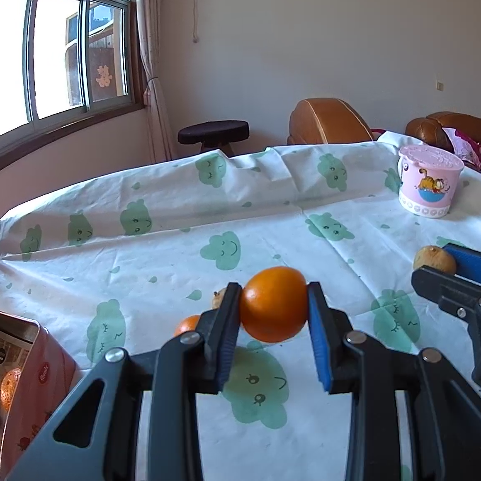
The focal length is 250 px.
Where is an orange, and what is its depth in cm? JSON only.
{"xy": [275, 298], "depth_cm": 10.6}
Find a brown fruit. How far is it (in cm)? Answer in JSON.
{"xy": [433, 257], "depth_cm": 12.2}
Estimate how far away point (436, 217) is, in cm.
31.4
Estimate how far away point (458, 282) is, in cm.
9.7
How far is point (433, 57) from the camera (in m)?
1.804
